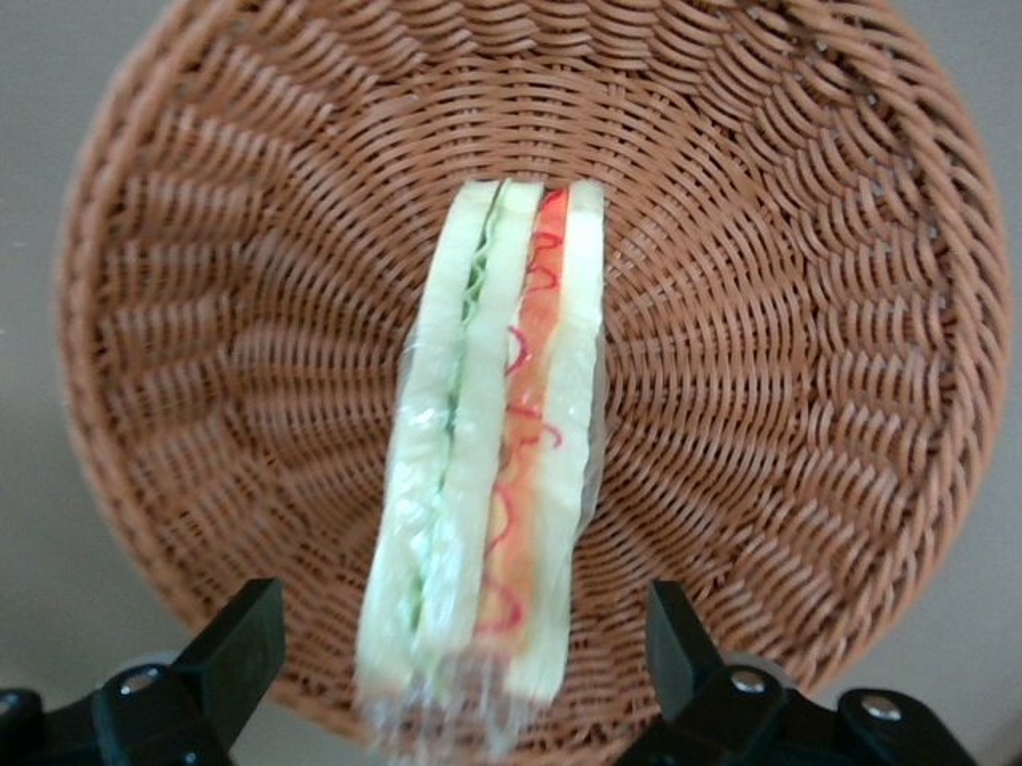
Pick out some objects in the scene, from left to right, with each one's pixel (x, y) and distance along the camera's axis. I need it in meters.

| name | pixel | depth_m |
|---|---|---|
| wrapped sandwich | [495, 452] | 0.150 |
| brown wicker basket | [807, 313] | 0.225 |

